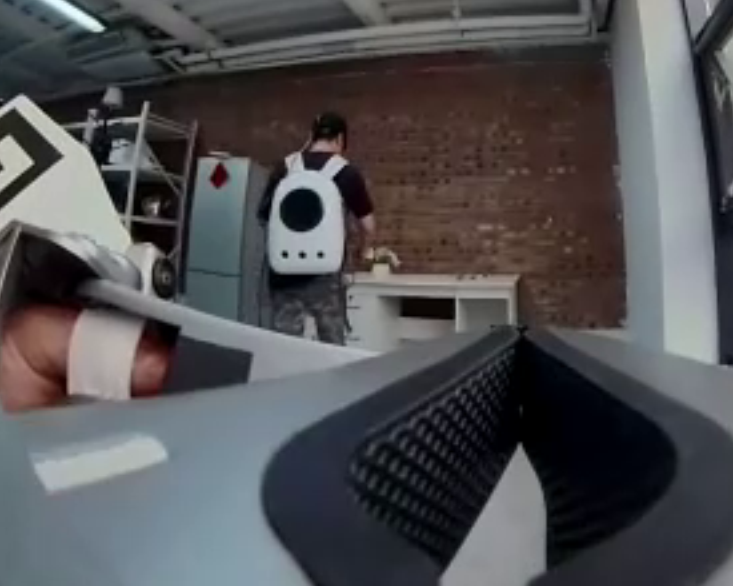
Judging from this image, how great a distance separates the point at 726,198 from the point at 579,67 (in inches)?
66.81

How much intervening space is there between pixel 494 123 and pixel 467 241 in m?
0.877

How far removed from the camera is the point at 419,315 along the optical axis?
2.909 meters

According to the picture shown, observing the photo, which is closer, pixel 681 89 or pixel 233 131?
pixel 681 89

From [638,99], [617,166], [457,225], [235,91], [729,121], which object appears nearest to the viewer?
[729,121]

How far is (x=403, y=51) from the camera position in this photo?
2770mm

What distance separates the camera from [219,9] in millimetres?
3031

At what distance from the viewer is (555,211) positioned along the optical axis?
2506 millimetres

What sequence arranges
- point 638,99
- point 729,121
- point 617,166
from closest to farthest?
point 729,121 < point 638,99 < point 617,166

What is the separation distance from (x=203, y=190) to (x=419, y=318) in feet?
5.881

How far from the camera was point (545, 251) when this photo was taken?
2.580 metres

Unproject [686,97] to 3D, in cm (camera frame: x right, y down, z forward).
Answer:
(134.2, -77.3, 120.7)

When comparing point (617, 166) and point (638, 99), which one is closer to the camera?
point (638, 99)

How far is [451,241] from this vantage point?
2.866 m

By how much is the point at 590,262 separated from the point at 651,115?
131.2cm

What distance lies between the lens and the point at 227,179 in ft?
9.700

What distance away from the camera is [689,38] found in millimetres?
1140

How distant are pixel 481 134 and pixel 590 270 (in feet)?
4.109

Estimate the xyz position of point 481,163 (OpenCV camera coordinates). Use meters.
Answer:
(0.777, -0.890, 2.696)

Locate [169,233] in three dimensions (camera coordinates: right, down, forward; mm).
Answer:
(-1878, -462, 4003)

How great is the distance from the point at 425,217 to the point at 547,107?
1207 mm

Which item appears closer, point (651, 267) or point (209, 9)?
point (651, 267)

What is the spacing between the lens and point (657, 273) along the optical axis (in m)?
1.500
